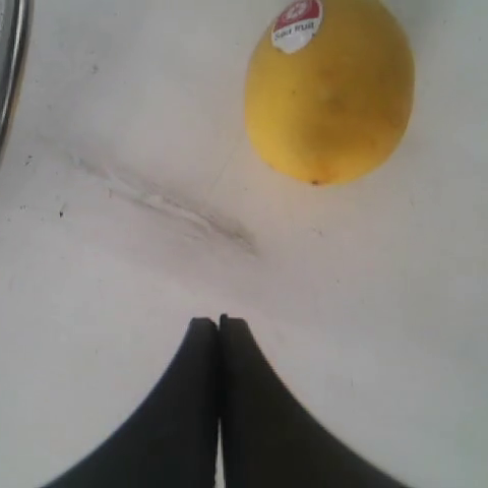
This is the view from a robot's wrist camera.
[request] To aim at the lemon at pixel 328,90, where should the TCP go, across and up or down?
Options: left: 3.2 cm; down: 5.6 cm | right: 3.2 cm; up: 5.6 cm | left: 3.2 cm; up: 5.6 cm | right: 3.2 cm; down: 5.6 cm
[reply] right: 3.2 cm; up: 5.6 cm
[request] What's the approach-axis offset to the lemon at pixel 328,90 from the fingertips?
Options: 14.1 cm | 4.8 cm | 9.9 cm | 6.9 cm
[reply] 4.8 cm
